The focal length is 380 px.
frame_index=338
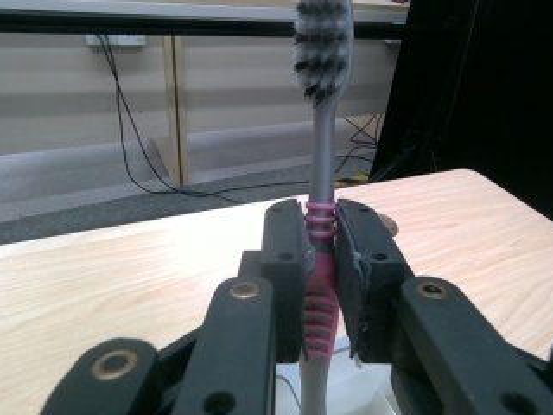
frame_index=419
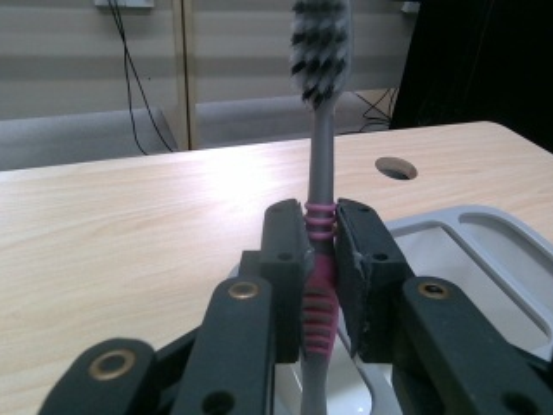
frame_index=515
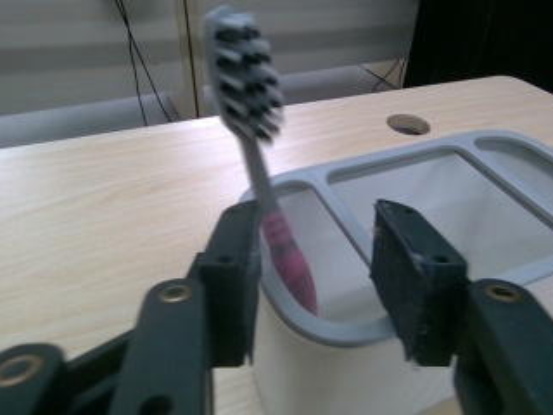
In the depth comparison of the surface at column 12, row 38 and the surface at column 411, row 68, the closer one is the surface at column 12, row 38.
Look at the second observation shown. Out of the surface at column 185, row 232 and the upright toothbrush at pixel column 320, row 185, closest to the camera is the upright toothbrush at pixel column 320, row 185.
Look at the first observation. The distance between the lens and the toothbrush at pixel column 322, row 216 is 10cm.
